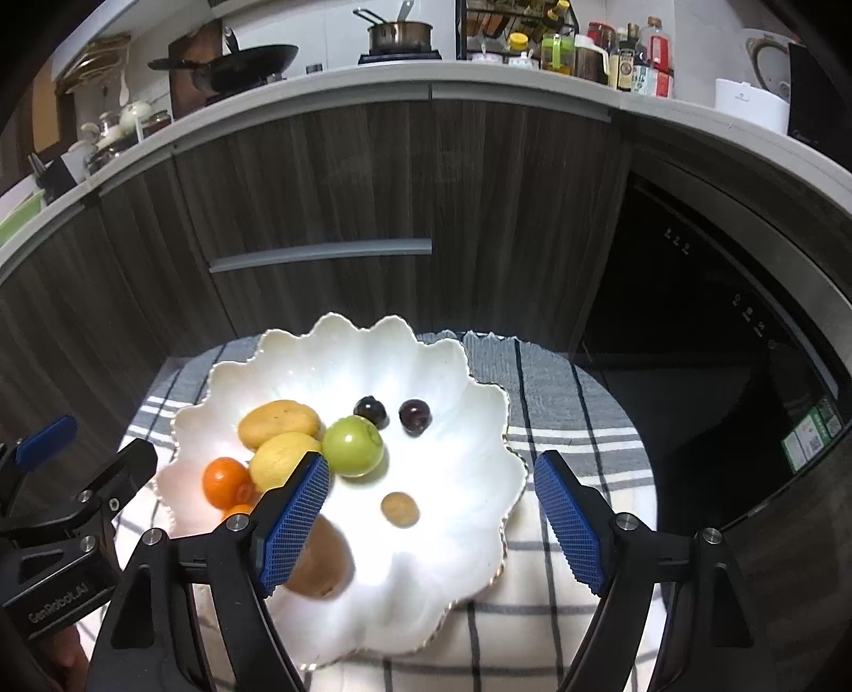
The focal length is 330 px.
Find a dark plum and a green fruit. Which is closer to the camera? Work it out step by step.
Dark plum: at (415, 417), depth ~ 27.2 cm
Green fruit: at (353, 447), depth ~ 23.0 cm
Comparison: 23.0 < 27.2
Answer: green fruit
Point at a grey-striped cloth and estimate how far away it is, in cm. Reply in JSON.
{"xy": [525, 628], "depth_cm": 17.3}
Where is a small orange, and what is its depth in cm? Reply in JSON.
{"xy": [226, 482], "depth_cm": 20.4}
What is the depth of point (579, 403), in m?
0.312
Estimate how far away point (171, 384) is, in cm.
33.4
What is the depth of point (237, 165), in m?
0.511
